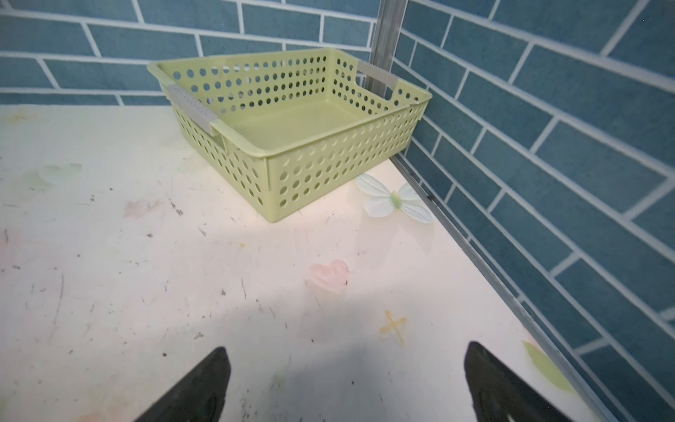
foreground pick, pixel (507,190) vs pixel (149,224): Pixel (149,224).
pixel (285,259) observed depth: 9 inches.
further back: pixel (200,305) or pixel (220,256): Pixel (220,256).
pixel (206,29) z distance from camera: 14 inches.
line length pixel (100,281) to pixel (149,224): 2 inches.
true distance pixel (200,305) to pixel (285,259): 3 inches.
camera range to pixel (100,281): 7 inches.
